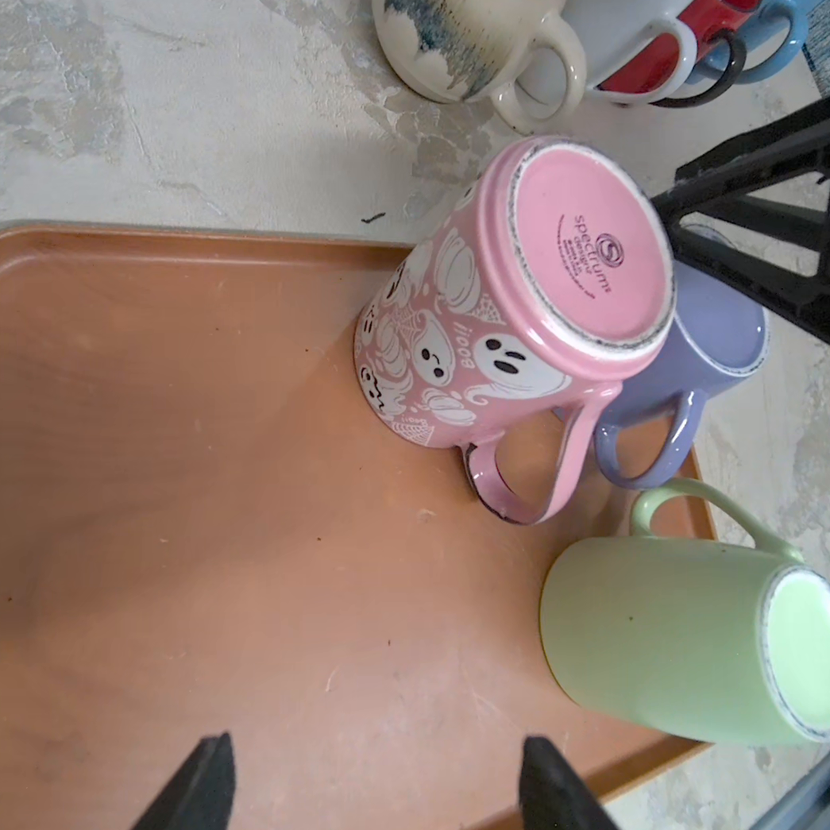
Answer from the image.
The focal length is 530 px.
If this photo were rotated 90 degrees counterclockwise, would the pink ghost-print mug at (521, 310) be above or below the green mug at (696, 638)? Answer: Below.
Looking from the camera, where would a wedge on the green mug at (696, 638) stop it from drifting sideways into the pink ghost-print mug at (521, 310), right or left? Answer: Left.
